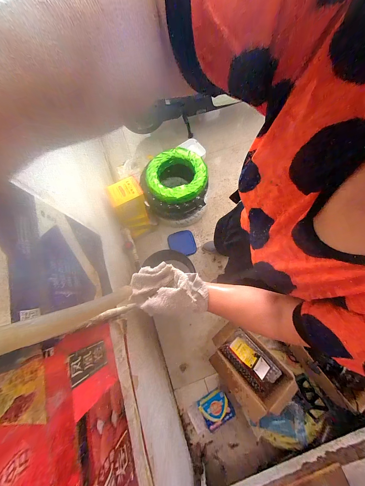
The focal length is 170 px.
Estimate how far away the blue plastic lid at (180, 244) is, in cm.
130.2
